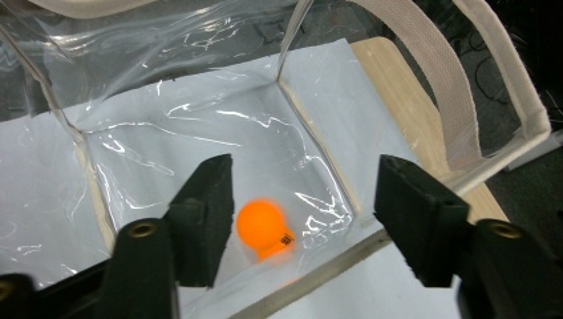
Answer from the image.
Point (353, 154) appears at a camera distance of 35.1 cm.
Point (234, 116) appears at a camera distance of 33.7 cm.
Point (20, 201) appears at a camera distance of 26.6 cm.
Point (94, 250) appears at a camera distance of 26.4 cm.
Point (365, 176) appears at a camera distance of 34.3 cm.
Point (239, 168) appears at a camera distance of 31.8 cm.
